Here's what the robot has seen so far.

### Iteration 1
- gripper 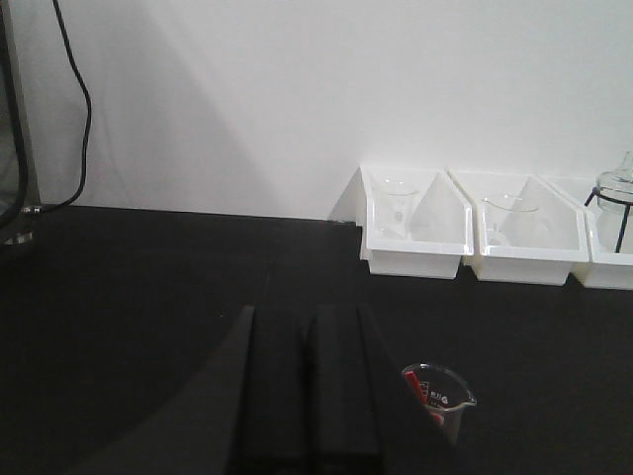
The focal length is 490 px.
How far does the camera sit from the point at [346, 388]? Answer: 84 millimeters
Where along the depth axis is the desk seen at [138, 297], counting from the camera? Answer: 649 millimeters

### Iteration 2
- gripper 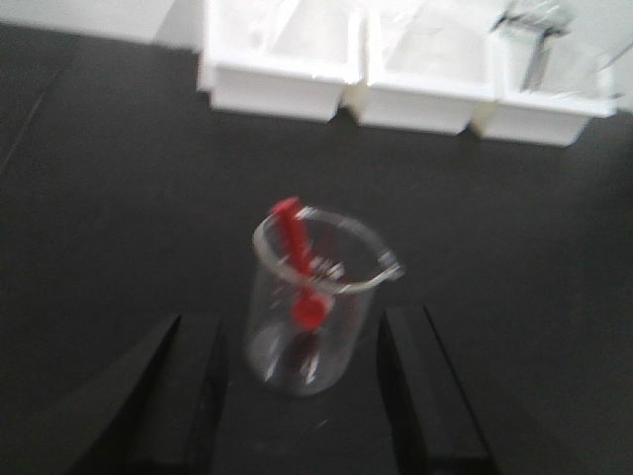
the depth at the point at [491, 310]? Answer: 321 millimeters
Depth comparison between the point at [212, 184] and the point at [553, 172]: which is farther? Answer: The point at [553, 172]
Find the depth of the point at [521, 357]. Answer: 288 millimeters
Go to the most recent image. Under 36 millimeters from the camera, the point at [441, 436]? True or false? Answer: False
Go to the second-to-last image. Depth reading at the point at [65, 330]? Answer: 576 millimeters
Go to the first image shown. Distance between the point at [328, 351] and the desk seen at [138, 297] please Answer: 604 millimeters
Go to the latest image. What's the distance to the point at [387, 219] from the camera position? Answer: 391 millimeters
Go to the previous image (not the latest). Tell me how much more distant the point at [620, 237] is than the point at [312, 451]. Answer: 650 millimeters
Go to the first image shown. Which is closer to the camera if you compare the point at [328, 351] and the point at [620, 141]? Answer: The point at [328, 351]
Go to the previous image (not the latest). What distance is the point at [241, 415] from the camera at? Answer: 77 millimeters
